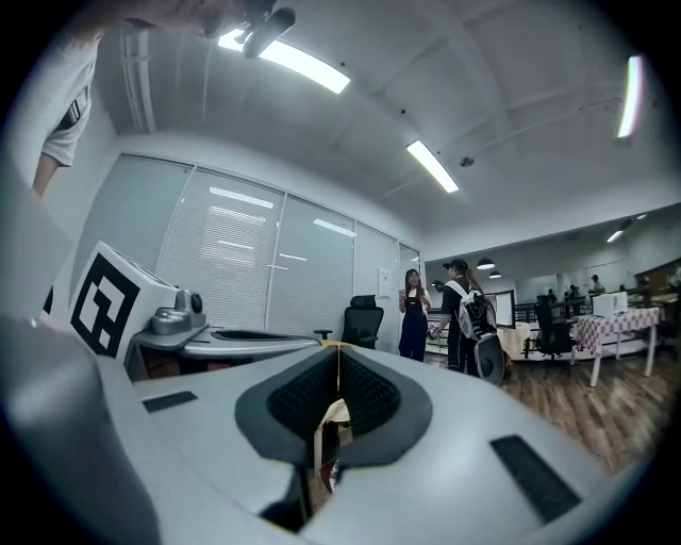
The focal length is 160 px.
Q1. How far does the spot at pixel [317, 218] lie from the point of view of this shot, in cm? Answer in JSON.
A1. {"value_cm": 201}

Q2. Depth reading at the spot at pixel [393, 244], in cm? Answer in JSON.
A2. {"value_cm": 288}

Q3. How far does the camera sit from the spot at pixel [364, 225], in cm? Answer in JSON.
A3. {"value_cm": 249}

